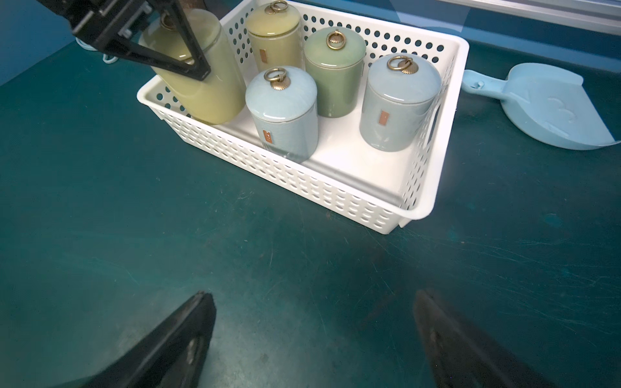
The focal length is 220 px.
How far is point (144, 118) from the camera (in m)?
0.358
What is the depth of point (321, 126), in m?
0.336
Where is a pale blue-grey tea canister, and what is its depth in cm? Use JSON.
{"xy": [404, 82], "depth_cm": 24.1}
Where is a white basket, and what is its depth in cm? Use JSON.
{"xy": [376, 186], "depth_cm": 28.8}
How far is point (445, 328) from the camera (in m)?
0.071
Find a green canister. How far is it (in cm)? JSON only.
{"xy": [335, 49], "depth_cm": 27.1}
